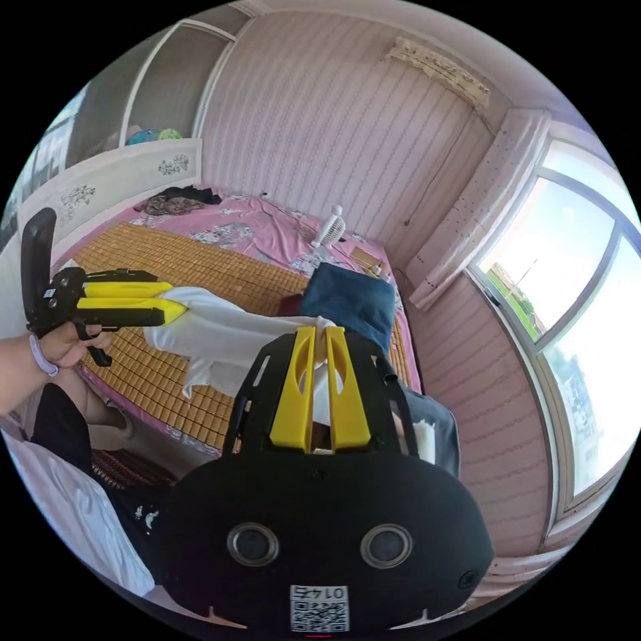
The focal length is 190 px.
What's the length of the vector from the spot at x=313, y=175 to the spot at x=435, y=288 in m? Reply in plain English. Just about 1.63 m.
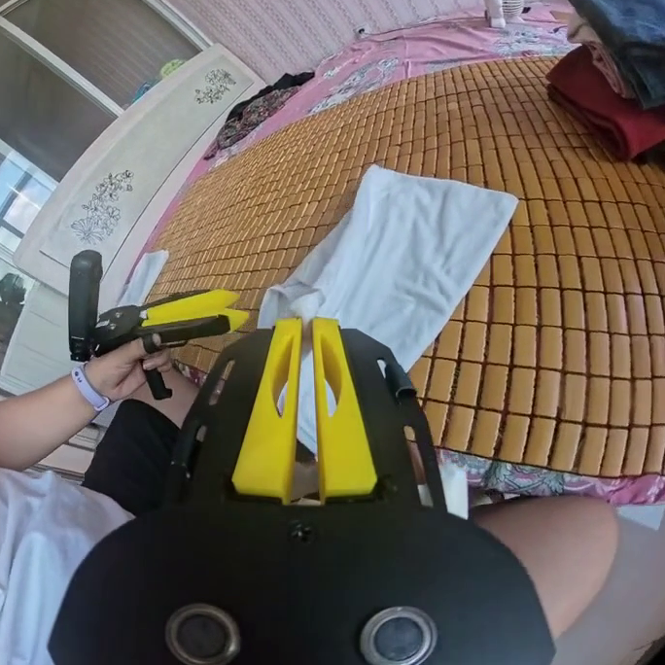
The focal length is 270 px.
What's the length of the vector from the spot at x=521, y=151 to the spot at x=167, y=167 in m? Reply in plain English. Just about 1.59 m.
